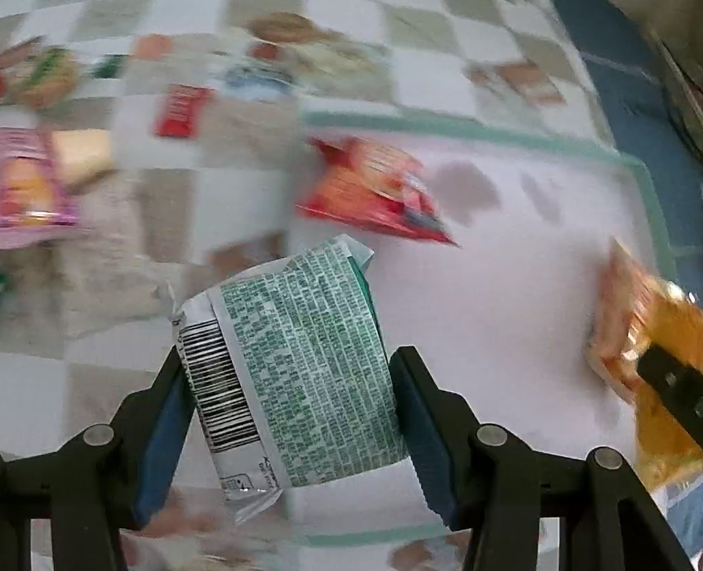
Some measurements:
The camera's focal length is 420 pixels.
Is the pink packet at pixel (26, 189) farther from the camera than the surface at (220, 461), or is it the other way around?
(a) the surface at (220, 461)
(b) the pink packet at pixel (26, 189)
(b) the pink packet at pixel (26, 189)
Is distance camera to the surface at (324, 442) smaller than 20cm?
(a) Yes
(b) No
(a) Yes
Quick one: depth of the surface at (430, 530)?
(a) 20.6cm
(b) 43.1cm
(c) 90.4cm
(a) 20.6cm
Camera-wise, the surface at (379, 9) or the surface at (625, 293), which is closer?
(a) the surface at (625, 293)
(b) the surface at (379, 9)
(a) the surface at (625, 293)
